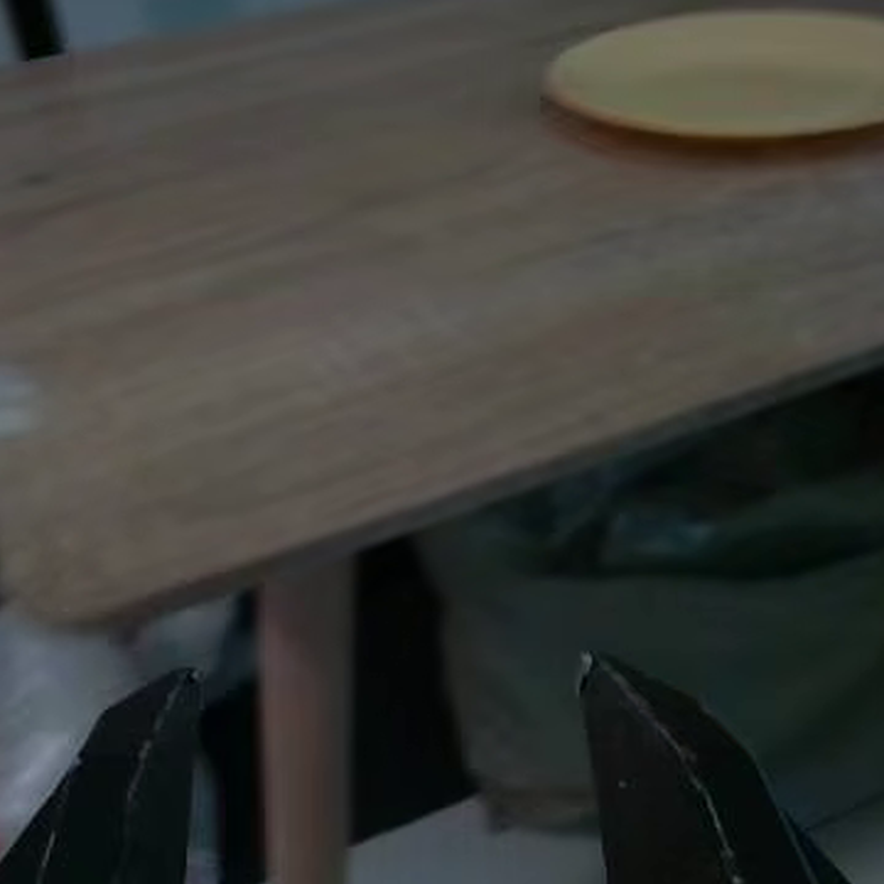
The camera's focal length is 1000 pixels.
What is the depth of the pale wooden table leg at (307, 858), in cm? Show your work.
True size: about 3.8 cm
Opposite edges: (266, 858), (347, 858)
Size in pixels = 347 - 266 = 81 px
Depth = focal length * true size / size in pixels = 1000 * 3.8 / 81 = 46.9 cm
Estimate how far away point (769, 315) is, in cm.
35.5
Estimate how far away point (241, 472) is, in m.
0.325
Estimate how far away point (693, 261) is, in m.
0.390
